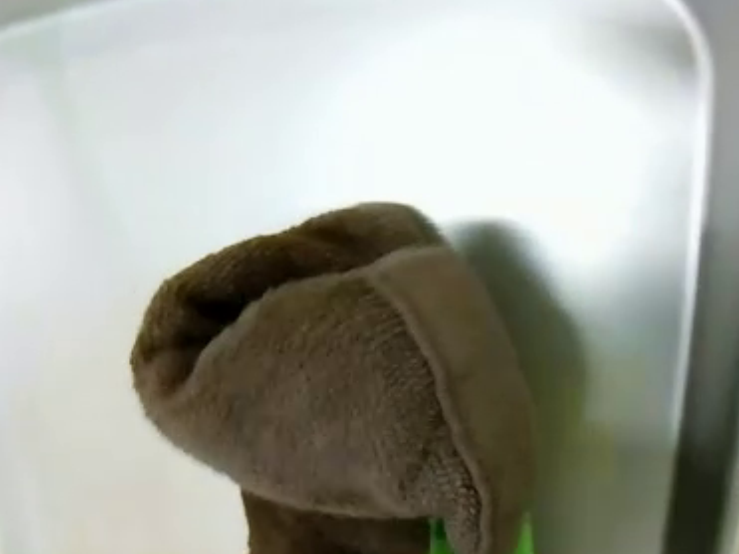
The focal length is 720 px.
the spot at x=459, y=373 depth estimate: 11.9 cm.
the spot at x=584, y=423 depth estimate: 17.2 cm.
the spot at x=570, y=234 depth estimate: 16.4 cm.
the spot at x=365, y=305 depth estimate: 12.2 cm.
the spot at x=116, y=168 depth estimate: 20.8 cm.
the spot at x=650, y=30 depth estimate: 14.7 cm.
